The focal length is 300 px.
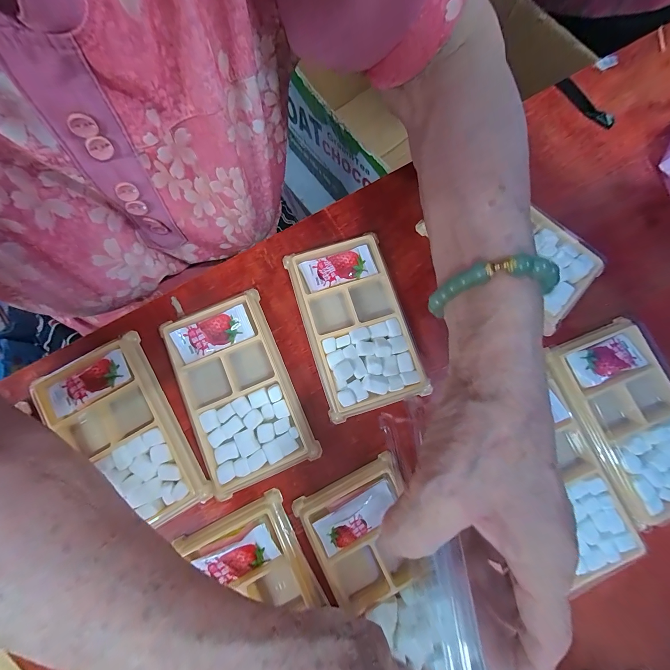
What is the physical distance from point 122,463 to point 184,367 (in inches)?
3.03

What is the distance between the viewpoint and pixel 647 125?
0.945 feet

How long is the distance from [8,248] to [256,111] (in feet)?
0.600

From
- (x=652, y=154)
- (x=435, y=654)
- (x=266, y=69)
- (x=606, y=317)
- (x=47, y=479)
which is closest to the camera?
(x=47, y=479)

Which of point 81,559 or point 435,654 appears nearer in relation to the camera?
point 81,559

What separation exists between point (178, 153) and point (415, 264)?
0.194m

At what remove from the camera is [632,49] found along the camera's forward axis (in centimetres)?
29.8

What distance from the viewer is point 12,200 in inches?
6.37

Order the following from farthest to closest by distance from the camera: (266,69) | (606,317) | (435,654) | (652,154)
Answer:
(652,154) → (606,317) → (266,69) → (435,654)

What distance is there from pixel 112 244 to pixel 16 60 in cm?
10.7

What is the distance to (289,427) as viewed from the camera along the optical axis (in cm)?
21.5

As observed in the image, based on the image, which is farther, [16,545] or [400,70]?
[400,70]

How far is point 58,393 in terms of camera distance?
216mm

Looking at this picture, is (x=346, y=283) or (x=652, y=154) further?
(x=652, y=154)

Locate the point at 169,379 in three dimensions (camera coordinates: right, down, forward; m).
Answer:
(-0.127, 0.034, 0.228)

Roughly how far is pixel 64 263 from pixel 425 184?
0.248 meters

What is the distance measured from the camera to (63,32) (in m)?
0.126

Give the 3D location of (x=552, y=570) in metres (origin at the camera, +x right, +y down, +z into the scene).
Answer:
(0.083, 0.090, 0.114)

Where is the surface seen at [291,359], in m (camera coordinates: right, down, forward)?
(-0.034, 0.019, 0.234)

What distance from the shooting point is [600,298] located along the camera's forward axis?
25.8 centimetres

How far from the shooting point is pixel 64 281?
0.215 meters

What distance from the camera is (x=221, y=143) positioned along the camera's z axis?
209 millimetres

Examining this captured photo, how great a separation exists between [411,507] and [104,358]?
23.0cm
